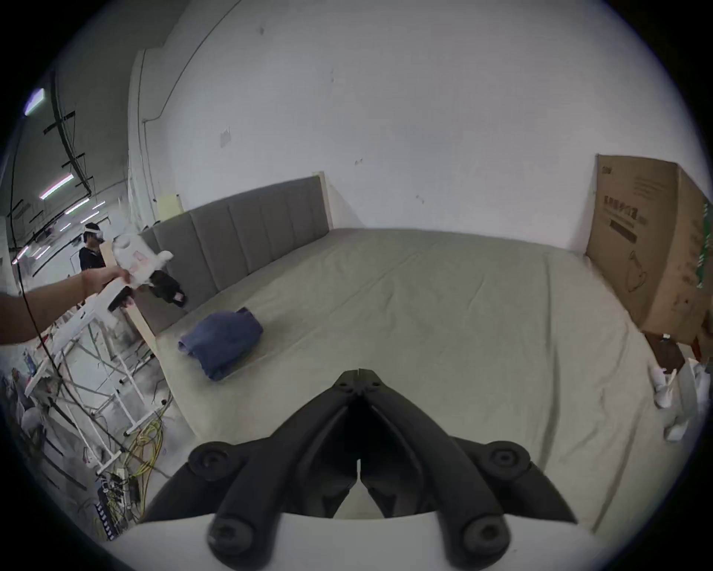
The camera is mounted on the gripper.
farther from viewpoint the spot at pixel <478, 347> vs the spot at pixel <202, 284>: spot at pixel <202, 284>
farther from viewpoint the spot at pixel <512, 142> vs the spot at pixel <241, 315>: spot at pixel <512, 142>
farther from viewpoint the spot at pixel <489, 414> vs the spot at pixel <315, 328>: spot at pixel <315, 328>
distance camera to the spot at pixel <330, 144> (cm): 106.7
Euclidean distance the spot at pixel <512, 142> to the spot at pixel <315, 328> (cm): 109.3
